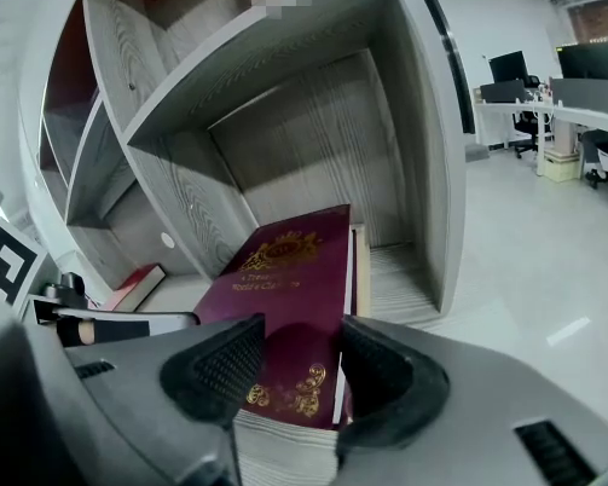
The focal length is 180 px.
distance from camera to the book at <284, 266>: 14.2 centimeters
pixel <313, 364> camera depth: 9.0 centimeters
3D distance between the book at <284, 266> and pixel <413, 87>: 16.2 centimeters
line length pixel <262, 387> to pixel <253, 172>: 26.4 centimeters
pixel <262, 387> depth estimate: 8.8 centimeters
pixel <192, 128> depth: 19.3 centimeters
pixel <404, 146> z distance from camera: 16.6 centimeters
pixel <409, 307> camera distance: 18.1 centimeters
